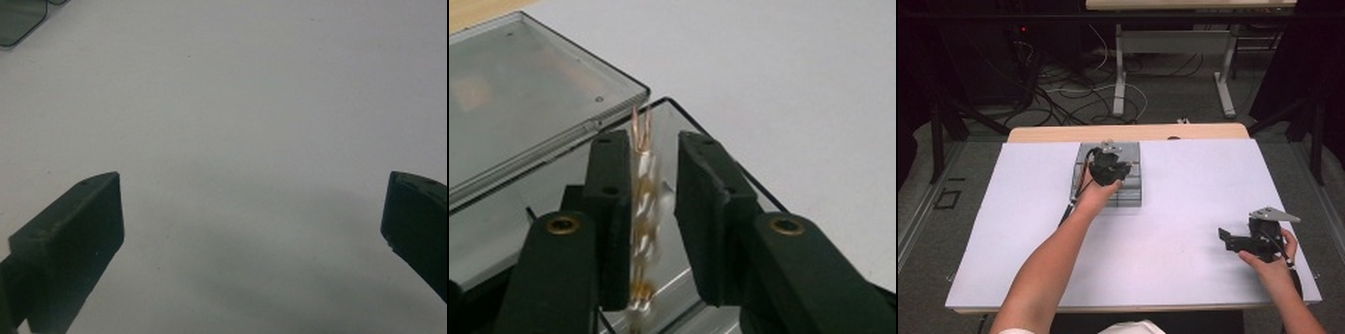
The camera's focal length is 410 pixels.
Work out whether the surface at column 839, row 134 or the surface at column 470, row 260 is the more distant one. The surface at column 839, row 134.
how far apart the surface at column 839, row 134 and the surface at column 609, row 82 4.7 inches.
Has the surface at column 543, row 171 got more than 2.2 inches of space between it and the camera? Yes.
Is the surface at column 886, row 51 nearer the camera than the surface at column 609, row 82 is? No.
I'm trying to figure out if the surface at column 815, row 145 or the surface at column 589, row 4 is closer to the camera. Which? The surface at column 815, row 145.
Checking: how far is the surface at column 470, row 260 from the surface at column 815, row 145? 6.4 inches.
